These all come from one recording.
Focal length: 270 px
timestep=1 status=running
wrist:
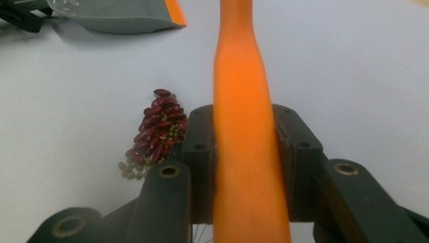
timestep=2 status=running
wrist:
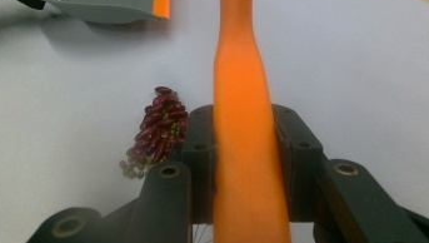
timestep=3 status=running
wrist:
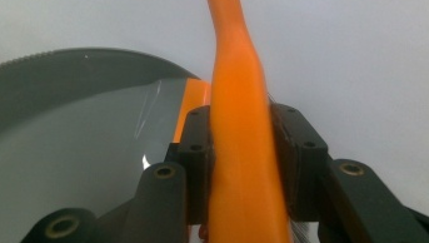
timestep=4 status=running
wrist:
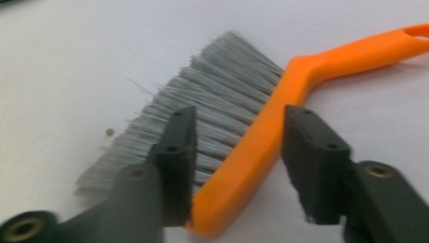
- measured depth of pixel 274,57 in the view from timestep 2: 10.1 inches
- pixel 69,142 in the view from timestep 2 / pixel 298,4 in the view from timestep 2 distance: 11.1 inches
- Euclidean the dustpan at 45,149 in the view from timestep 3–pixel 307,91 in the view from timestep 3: 6.7 inches
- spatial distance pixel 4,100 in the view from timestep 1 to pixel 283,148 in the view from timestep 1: 11.2 inches
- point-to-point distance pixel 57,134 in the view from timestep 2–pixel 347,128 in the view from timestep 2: 8.9 inches
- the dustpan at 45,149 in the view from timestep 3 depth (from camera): 6.4 inches
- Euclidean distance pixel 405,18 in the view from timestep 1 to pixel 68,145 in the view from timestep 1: 14.0 inches
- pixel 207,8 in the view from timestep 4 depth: 9.7 inches
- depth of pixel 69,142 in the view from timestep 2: 8.5 inches
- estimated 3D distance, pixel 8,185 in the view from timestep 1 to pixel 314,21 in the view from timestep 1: 12.6 inches
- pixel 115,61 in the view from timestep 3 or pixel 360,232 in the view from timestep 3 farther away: pixel 115,61 in the view from timestep 3
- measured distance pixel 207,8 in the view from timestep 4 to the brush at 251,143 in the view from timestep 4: 6.7 inches
